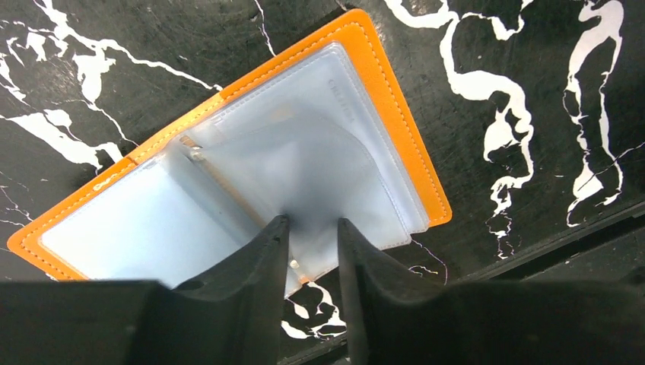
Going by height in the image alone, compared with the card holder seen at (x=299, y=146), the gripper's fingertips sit lower.
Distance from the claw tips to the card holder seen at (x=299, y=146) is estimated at 4 cm.
